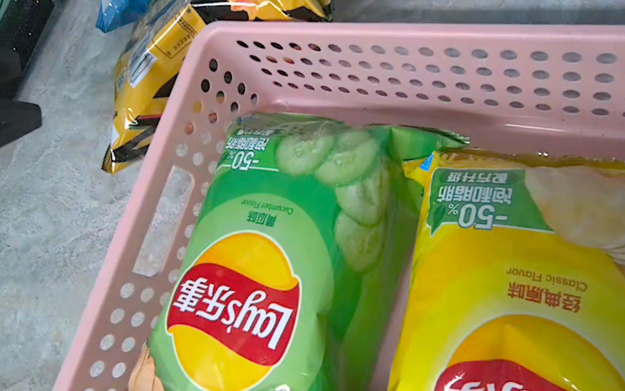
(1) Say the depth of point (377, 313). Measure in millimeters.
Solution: 269 millimeters
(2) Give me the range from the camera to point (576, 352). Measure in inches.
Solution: 6.8 inches
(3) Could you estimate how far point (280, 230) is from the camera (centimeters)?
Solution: 25.9 centimeters
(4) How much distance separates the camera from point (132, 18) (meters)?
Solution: 0.467 meters
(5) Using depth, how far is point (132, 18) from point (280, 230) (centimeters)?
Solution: 31.5 centimeters
